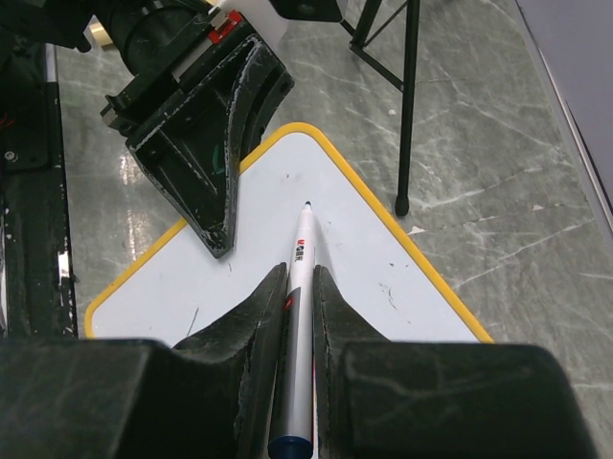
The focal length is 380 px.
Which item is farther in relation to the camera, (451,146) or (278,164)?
(451,146)

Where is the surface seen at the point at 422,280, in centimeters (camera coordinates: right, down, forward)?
(5.8, 2.9, 20.2)

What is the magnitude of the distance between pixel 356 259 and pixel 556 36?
63.9 centimetres

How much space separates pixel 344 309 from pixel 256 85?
15.8 cm

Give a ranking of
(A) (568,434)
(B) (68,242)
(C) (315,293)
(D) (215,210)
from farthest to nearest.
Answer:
(B) (68,242) → (D) (215,210) → (C) (315,293) → (A) (568,434)

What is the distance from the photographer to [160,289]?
0.782ft

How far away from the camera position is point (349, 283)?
0.212 meters

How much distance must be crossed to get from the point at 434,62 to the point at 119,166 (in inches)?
18.78

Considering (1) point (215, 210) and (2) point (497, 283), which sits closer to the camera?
(1) point (215, 210)

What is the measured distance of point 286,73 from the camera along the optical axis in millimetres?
231

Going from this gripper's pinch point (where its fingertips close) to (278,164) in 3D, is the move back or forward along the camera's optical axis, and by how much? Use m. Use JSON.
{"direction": "forward", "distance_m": 0.070}

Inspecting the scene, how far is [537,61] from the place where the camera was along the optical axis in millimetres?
617

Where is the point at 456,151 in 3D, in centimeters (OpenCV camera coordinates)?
(20.7, -11.0, 54.4)

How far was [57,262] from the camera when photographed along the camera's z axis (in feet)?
1.364

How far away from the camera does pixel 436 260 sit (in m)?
0.495

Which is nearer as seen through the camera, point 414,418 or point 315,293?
point 414,418

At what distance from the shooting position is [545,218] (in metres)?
0.541

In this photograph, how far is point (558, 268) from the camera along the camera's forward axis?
523 mm

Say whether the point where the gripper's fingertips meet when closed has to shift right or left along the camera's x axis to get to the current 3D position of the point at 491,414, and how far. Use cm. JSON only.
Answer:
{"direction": "right", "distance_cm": 2.0}

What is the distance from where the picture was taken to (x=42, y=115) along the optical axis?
45.0 centimetres

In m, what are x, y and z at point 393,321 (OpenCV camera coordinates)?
(0.044, 0.052, 0.206)

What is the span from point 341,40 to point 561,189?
0.398 m

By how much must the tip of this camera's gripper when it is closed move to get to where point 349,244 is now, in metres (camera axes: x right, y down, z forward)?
(0.025, -0.009, 0.061)

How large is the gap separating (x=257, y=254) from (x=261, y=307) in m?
0.123

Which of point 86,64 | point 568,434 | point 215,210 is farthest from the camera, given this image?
point 86,64

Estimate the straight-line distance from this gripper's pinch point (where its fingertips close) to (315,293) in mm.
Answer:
33

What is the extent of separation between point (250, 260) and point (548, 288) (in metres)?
0.465
